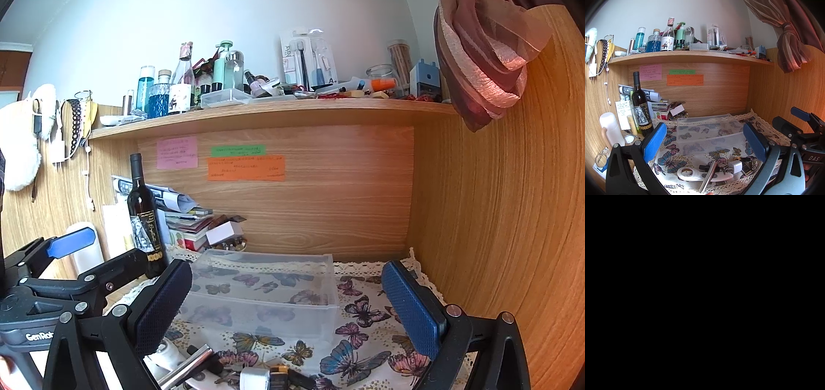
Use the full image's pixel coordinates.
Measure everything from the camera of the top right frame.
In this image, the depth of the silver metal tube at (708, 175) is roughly 17.0 cm.
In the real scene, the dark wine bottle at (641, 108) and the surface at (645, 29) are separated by 38.1 cm, point to point.
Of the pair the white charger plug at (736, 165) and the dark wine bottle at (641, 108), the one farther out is the dark wine bottle.
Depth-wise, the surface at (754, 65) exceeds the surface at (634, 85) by 20.5 cm.
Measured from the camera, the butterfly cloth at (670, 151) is 27.3 cm away.
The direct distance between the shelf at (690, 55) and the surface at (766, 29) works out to 53.5 cm.
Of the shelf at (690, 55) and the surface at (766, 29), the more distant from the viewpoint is the surface at (766, 29).
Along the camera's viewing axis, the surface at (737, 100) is 59.4 cm out.
